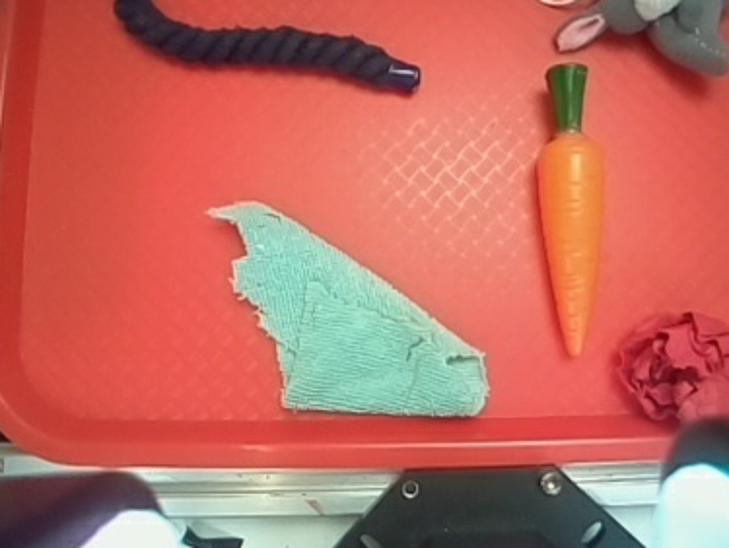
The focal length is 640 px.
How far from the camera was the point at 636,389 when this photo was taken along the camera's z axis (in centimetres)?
27.4

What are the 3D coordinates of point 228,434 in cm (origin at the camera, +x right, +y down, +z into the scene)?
(-5.9, 7.0, 28.6)

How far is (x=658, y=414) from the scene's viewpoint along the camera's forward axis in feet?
0.887

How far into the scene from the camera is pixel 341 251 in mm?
295

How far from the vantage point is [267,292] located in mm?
292

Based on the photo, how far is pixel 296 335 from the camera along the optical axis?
0.289 meters

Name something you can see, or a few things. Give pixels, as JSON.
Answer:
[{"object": "blue rope", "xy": [236, 41]}]

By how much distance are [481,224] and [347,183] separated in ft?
0.212

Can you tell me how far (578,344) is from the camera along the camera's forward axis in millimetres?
277

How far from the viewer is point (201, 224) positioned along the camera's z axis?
0.991 feet

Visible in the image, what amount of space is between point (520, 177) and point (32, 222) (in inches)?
9.05

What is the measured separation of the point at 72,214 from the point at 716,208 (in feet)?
0.988

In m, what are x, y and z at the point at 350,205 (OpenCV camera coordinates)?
(-0.007, -0.032, 0.296)

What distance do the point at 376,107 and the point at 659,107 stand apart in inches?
5.30

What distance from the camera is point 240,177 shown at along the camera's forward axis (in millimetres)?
302
